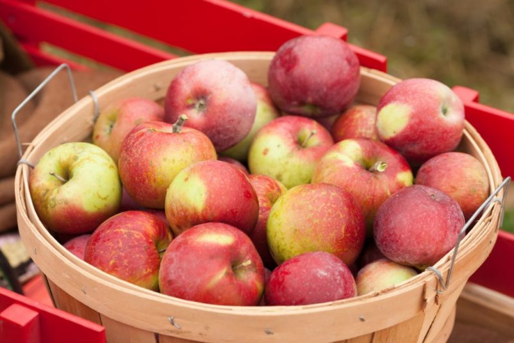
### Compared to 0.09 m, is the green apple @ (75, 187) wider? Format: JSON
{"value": false}

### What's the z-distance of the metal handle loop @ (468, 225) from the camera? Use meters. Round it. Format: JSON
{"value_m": 0.65}

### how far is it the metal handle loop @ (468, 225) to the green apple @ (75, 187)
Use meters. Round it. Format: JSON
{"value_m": 0.29}

